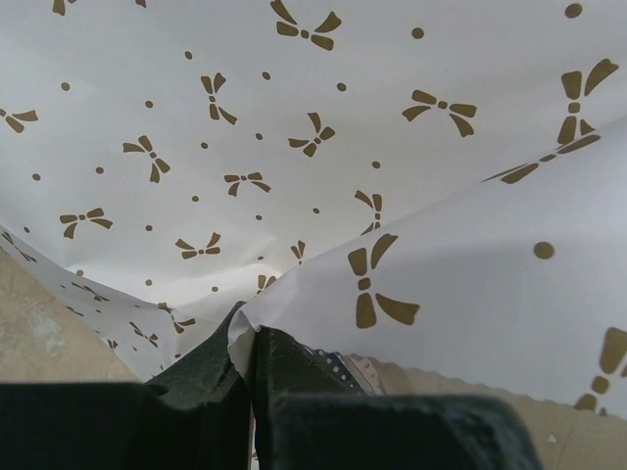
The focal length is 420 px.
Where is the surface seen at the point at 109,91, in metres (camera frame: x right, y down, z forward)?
(-0.080, -0.056, 0.158)

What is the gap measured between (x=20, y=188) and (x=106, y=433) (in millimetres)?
183

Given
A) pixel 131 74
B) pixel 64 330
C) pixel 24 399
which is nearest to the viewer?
pixel 24 399

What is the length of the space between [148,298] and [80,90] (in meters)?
0.087

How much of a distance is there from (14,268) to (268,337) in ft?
0.762

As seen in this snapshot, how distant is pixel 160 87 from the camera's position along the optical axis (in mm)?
154

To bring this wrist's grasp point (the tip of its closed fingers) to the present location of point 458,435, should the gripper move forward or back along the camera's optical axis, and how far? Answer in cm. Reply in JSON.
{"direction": "back", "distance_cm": 11.5}

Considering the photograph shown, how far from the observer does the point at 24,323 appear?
10.00 inches

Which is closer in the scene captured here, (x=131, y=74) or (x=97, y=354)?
(x=131, y=74)

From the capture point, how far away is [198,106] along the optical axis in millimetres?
154

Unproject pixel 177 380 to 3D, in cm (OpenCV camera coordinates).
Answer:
(-2.5, 2.7, 7.5)

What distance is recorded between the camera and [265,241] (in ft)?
0.540

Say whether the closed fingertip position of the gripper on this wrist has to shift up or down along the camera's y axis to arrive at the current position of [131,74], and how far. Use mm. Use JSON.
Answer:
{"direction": "up", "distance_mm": 86}

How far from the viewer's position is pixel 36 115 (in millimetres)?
165

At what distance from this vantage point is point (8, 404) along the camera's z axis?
3.0cm

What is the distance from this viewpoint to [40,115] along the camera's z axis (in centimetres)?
16.5

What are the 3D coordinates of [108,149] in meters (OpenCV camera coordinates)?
(-0.083, -0.035, 0.164)

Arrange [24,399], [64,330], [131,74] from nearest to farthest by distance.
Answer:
1. [24,399]
2. [131,74]
3. [64,330]

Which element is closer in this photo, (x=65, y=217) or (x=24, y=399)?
(x=24, y=399)

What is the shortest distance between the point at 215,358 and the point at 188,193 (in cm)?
9.1

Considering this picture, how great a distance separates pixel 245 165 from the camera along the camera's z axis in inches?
6.25

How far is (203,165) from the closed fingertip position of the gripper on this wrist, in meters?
0.059

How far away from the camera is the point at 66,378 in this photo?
0.849 feet

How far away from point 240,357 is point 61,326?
0.223 meters

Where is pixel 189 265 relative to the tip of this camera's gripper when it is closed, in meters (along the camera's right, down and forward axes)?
(-0.032, -0.013, 0.023)

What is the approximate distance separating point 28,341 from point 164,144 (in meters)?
0.187

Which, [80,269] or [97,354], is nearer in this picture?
[80,269]
